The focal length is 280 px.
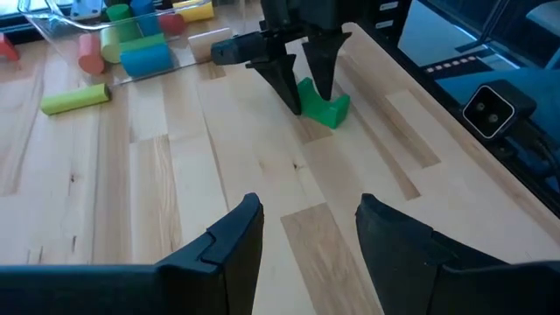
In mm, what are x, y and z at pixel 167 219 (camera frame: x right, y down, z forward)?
(-107, 55, 263)

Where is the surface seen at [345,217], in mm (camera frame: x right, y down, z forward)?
(57, 52, 257)

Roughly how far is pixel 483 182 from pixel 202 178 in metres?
0.278

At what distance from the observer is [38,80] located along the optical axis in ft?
1.316

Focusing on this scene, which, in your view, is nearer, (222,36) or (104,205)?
(104,205)

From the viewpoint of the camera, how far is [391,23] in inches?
26.07

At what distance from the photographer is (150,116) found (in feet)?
1.142

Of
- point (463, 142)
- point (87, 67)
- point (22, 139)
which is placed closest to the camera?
point (463, 142)

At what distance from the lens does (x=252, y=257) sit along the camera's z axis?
83mm

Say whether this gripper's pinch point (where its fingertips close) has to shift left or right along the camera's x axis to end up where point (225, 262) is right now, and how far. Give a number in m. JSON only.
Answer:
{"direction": "left", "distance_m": 0.022}

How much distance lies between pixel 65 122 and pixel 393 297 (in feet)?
1.350

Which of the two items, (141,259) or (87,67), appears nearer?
(141,259)

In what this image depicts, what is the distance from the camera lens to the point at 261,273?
0.231 metres

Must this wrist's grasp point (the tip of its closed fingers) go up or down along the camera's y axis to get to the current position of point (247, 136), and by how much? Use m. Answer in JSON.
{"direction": "up", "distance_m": 0.047}

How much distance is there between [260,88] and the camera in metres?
0.372

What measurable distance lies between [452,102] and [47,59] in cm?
58.4

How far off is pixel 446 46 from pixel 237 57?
6.867 ft

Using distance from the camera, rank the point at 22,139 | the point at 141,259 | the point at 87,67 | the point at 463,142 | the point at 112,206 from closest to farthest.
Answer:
1. the point at 141,259
2. the point at 112,206
3. the point at 463,142
4. the point at 22,139
5. the point at 87,67

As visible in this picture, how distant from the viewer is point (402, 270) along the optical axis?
72 mm

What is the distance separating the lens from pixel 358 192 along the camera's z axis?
27.3 cm

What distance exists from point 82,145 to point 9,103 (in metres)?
0.153

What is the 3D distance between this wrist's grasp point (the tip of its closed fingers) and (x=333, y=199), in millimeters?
165

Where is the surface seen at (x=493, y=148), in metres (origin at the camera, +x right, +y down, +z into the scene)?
(0.220, -0.013, 0.294)

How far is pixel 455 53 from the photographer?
5.980ft

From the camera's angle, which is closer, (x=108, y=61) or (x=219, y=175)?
(x=219, y=175)

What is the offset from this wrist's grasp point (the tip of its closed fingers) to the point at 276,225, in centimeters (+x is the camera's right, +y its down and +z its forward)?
(-1.6, 4.0, 14.6)

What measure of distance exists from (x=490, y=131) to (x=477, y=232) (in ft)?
0.358
